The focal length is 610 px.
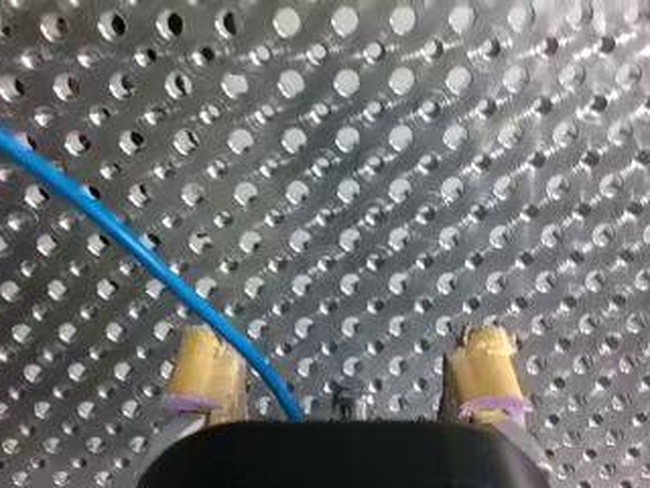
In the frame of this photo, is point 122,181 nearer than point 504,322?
Yes

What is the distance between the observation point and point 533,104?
0.222m

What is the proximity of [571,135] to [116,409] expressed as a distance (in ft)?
0.733

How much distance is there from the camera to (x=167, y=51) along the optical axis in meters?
0.218

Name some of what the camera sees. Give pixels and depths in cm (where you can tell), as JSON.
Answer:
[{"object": "table", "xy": [563, 153], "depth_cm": 22.8}, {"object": "blue cable", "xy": [110, 216]}]

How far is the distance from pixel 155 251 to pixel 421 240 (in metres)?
0.107

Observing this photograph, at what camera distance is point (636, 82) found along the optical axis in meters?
0.218

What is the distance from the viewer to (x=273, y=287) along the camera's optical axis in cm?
25.2

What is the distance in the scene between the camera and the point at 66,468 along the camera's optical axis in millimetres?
290

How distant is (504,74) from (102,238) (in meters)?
0.166

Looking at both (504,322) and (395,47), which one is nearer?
(395,47)

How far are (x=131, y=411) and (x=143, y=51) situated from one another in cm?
15.8

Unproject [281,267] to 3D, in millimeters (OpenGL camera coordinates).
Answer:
(-18, -10, -250)

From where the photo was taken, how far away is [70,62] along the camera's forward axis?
0.220 metres

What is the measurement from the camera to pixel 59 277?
0.827ft

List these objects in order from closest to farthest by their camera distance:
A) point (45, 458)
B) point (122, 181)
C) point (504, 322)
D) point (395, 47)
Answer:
1. point (395, 47)
2. point (122, 181)
3. point (504, 322)
4. point (45, 458)

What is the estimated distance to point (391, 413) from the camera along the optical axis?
275 mm

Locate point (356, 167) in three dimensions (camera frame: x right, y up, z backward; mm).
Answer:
(12, 29, -232)
